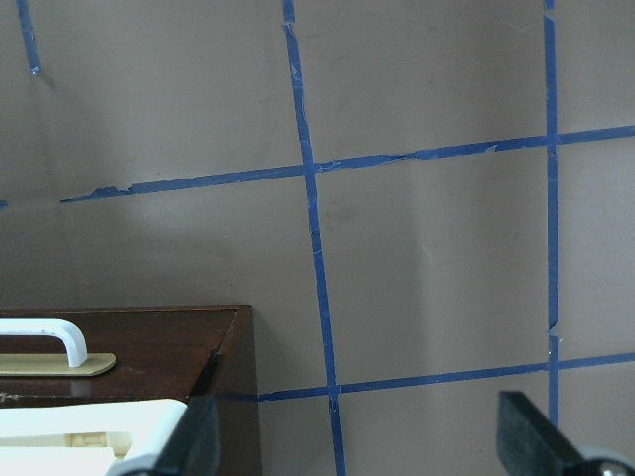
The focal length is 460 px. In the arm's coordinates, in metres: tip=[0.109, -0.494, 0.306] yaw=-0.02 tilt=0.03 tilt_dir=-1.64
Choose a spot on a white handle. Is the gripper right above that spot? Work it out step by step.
White handle: pixel (63, 329)
Where the gripper would land: (332, 252)
Offset right in the picture ≈ -0.185 m
Offset up in the picture ≈ -0.021 m
Picture right, in the arm's axes = (cos(yaw), sin(yaw)) = (cos(-0.02), sin(-0.02)) = (1.000, -0.020)
Picture up, in the arm's axes = (-sin(yaw), cos(yaw)) = (0.020, 1.000)
Move = offset right × picture right + offset up × picture up = -0.185 × (1.000, -0.020) + (-0.021) × (0.020, 1.000) = (-0.185, -0.017) m
Goal = tip + move = (0.109, -0.494) + (-0.185, -0.017) = (-0.076, -0.511) m
Length of the move = √((-0.185)² + (-0.017)²) = 0.186 m
Lined up (within 0.02 m)? 0.186 ≥ 0.02, so no
